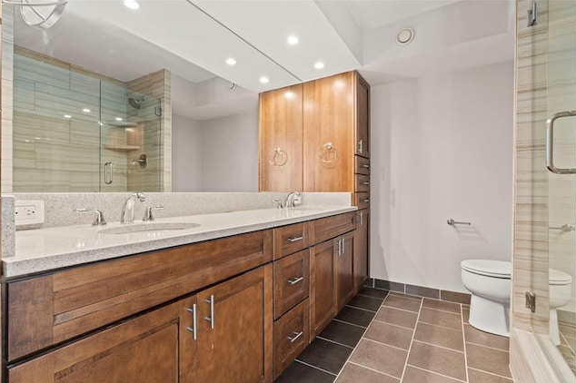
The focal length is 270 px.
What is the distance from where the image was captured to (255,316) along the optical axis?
45.4 inches

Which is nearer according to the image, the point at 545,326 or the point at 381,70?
the point at 545,326

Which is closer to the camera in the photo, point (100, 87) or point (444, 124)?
point (100, 87)

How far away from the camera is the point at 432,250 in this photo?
2.48m

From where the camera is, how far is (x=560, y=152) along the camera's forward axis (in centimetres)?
128

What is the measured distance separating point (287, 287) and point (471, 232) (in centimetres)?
185

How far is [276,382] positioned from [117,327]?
98 centimetres

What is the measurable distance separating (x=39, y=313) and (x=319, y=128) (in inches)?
91.8

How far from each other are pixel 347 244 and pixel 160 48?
1.83 m

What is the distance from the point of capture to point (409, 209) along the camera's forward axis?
257 cm

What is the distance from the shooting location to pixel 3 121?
93 cm

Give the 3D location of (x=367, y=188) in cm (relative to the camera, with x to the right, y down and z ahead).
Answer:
(79, -3, 267)

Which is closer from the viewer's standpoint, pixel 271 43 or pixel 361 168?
pixel 271 43

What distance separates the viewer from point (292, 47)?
209 cm

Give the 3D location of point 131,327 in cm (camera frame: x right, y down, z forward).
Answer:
(-42, 36, 71)

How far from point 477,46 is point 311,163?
1.56 meters

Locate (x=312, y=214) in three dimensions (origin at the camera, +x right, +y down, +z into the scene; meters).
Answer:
(0.15, 0.14, 1.63)

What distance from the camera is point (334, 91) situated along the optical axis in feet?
8.22

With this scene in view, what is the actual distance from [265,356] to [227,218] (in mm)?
689

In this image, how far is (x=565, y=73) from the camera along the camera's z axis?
129 centimetres

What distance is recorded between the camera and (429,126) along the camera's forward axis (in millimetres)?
2477

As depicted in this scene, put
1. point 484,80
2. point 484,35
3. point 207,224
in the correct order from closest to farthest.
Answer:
point 207,224 → point 484,35 → point 484,80

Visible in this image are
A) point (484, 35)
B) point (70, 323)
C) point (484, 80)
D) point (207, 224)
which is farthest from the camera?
point (484, 80)
